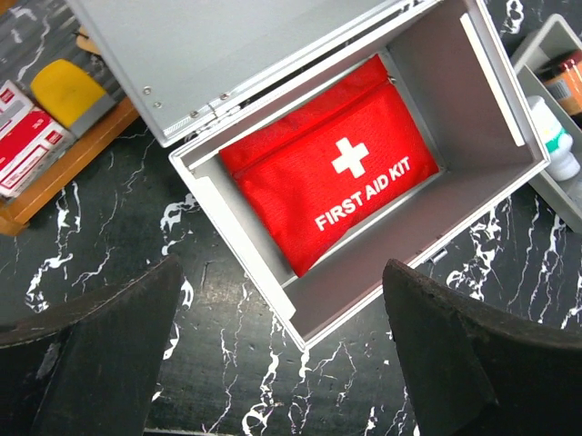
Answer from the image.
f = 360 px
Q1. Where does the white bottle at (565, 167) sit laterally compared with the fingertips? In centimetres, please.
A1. right by 31.4 cm

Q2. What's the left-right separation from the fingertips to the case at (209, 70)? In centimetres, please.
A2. left by 4.6 cm

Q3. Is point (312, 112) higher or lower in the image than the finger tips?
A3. higher

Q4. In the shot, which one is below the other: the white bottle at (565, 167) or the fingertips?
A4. the fingertips

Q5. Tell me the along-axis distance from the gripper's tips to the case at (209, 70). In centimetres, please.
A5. 13.5 cm

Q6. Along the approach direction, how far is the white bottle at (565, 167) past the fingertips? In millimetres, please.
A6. 220 mm

